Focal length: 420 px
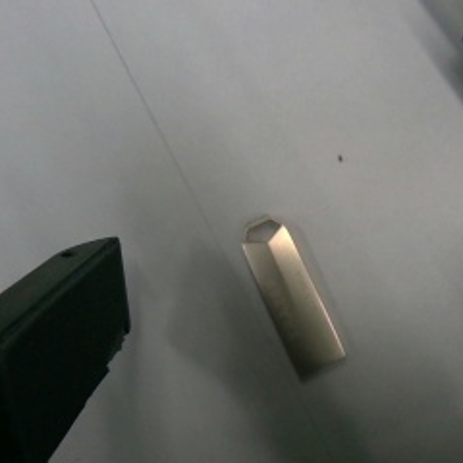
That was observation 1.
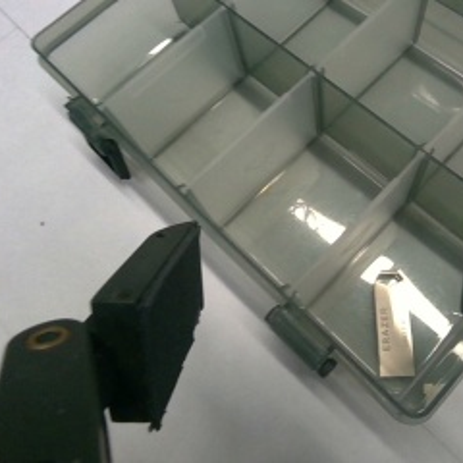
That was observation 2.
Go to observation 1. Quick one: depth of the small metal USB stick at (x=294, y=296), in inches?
4 in.
